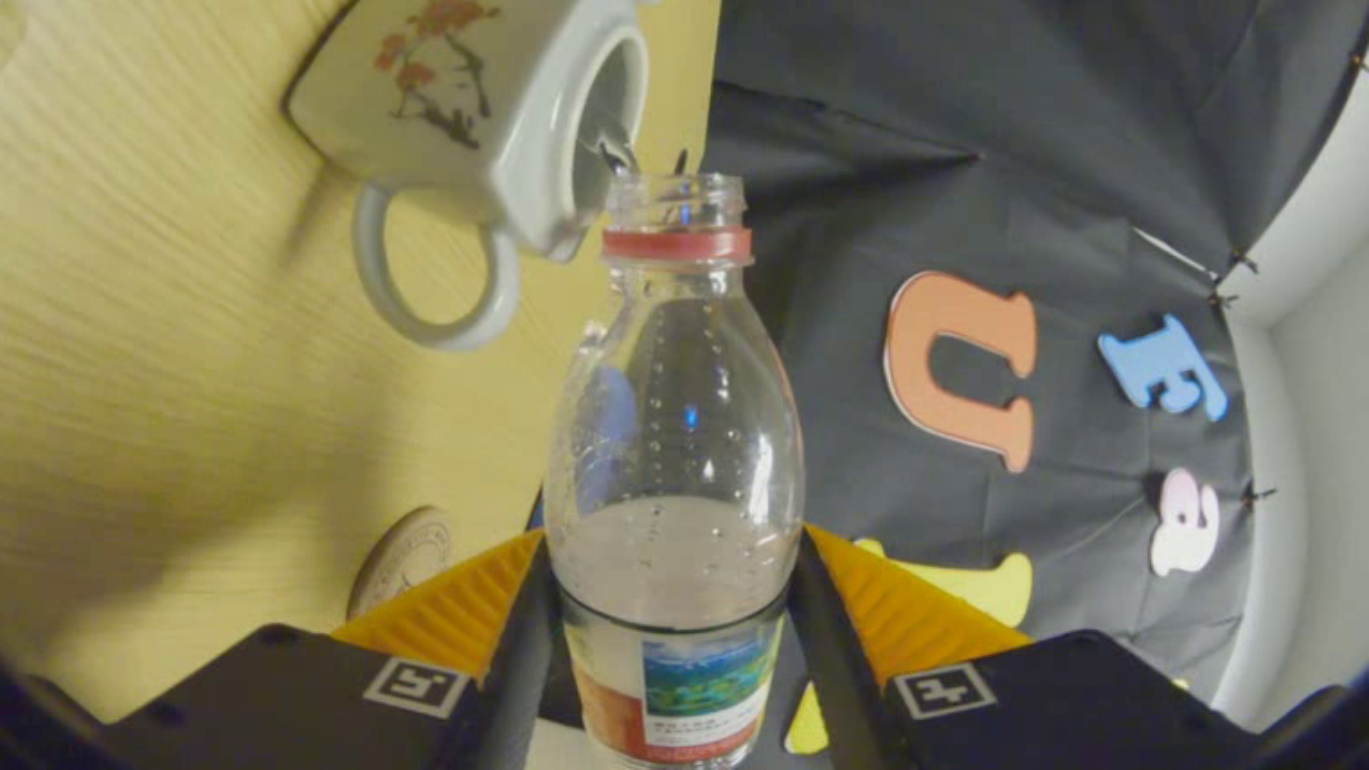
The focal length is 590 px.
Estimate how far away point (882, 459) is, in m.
0.693
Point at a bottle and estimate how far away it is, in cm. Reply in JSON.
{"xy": [675, 436], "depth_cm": 10.7}
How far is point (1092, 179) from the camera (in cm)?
79.0
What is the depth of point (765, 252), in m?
0.776
